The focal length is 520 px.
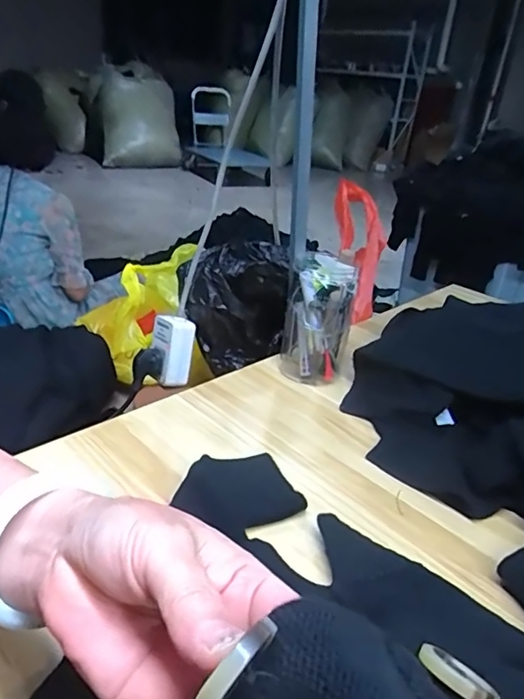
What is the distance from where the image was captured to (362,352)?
0.65 metres

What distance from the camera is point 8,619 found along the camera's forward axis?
227 millimetres

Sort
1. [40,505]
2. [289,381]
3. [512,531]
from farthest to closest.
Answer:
[289,381]
[512,531]
[40,505]

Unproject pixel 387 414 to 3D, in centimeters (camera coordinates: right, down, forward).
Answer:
(14.2, 7.4, 58.7)

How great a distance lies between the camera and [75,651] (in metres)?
0.18

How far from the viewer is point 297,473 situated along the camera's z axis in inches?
20.06

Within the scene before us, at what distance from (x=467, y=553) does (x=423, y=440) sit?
0.14 meters

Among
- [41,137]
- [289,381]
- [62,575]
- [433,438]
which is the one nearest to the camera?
[62,575]

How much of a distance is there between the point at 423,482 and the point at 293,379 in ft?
0.75

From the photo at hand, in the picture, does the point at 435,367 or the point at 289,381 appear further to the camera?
the point at 289,381

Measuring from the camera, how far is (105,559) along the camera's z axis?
0.18 metres

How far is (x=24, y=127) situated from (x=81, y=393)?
92.8cm

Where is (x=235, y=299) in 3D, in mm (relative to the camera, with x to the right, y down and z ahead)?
(-35, -66, 687)

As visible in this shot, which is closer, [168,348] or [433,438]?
[433,438]

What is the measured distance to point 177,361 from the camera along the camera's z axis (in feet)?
2.29

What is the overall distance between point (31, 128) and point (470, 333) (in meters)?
1.31

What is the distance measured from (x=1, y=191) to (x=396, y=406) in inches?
50.41

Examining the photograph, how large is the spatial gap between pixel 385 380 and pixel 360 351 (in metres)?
0.06

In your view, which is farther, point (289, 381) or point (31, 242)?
point (31, 242)

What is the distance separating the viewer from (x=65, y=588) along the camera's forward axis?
19.4 cm

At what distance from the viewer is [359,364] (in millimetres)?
643

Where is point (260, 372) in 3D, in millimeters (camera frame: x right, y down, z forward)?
(-2, 30, 684)

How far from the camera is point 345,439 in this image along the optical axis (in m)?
0.57
